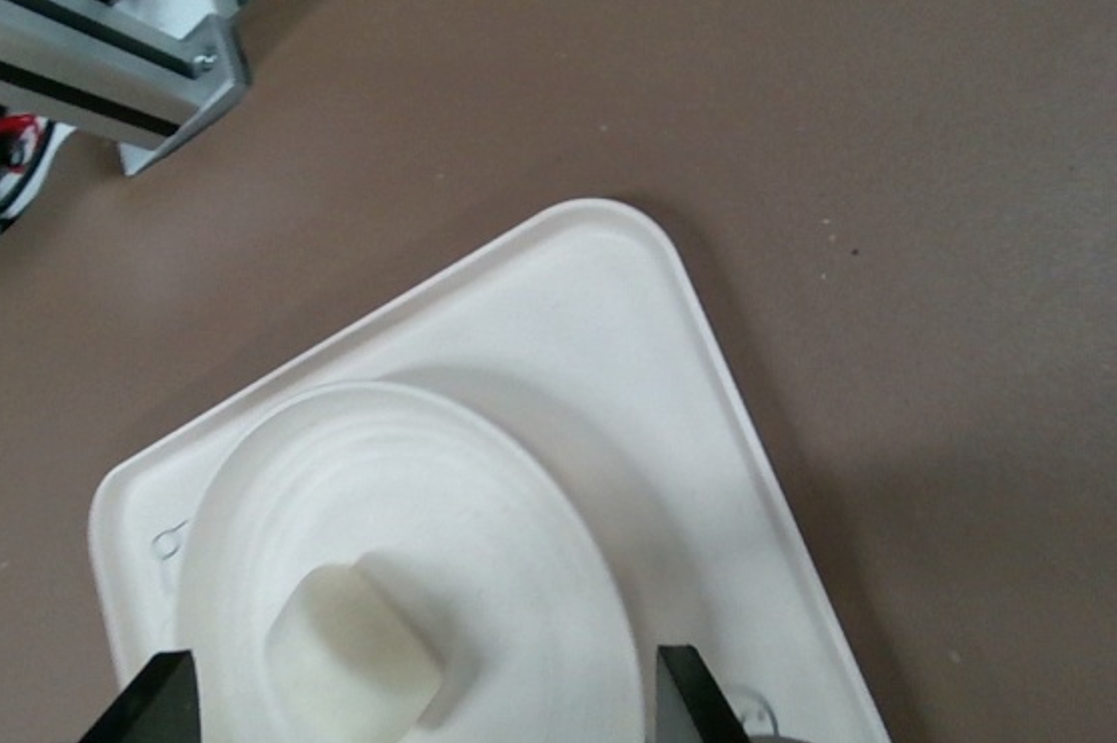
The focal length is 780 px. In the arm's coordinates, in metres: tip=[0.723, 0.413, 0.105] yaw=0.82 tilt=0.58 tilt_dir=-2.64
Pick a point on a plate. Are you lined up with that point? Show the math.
Plate: at (382, 476)
Spot straight below the gripper: (611, 577)
Error right in the picture ≈ -0.087 m
Error up in the picture ≈ 0.031 m
Picture right, in the arm's axes = (cos(yaw), sin(yaw)) = (cos(0.82), sin(0.82)) = (0.682, 0.731)
Picture up, in the arm's axes = (-sin(yaw), cos(yaw)) = (-0.731, 0.682)
Move = error right × picture right + error up × picture up = -0.087 × (0.682, 0.731) + 0.031 × (-0.731, 0.682) = (-0.082, -0.042) m
Goal = tip + move = (0.723, 0.413) + (-0.082, -0.042) = (0.641, 0.371) m
Distance to move = √((-0.082)² + (-0.042)²) = 0.092 m
Lined up (within 0.02 m)? 0.092 ≥ 0.02, so no
